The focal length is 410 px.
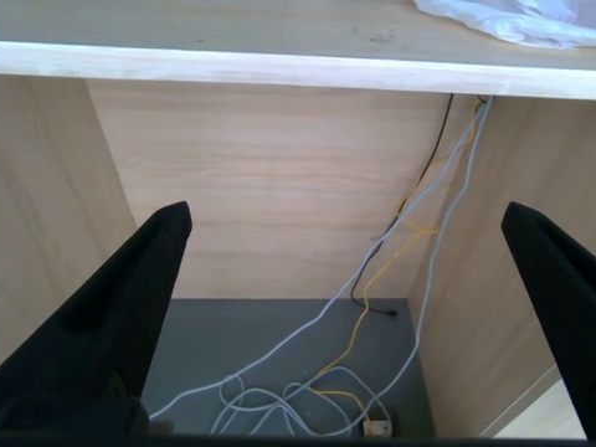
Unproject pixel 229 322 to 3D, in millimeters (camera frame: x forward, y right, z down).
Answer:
(1228, -207, 298)

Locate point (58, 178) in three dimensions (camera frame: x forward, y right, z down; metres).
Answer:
(0.703, -0.403, -0.076)

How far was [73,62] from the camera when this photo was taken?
0.764 feet

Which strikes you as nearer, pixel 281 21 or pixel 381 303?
pixel 281 21

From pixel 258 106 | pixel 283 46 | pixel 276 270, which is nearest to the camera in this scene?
pixel 283 46

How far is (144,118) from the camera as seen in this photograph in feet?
2.766

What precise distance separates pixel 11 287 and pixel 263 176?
1.721ft

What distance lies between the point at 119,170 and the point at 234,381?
625 mm

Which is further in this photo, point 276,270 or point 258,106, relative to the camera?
point 276,270

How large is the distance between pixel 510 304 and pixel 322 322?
63.2cm

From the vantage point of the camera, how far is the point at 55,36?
0.234 m

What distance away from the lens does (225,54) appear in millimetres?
233

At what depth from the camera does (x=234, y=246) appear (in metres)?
1.128

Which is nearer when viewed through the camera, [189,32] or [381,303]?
[189,32]

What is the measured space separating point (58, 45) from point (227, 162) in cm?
69.4

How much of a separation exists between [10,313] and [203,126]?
0.473 metres

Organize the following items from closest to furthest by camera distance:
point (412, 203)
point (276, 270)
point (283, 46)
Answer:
point (283, 46), point (412, 203), point (276, 270)

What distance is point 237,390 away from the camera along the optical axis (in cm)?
110.1

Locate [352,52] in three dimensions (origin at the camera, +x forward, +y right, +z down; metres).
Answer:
(0.241, 0.032, -0.101)

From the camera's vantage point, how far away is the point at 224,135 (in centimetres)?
87.2

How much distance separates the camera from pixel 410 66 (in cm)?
23.8

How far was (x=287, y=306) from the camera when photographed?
126.2cm

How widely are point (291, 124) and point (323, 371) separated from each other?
685mm
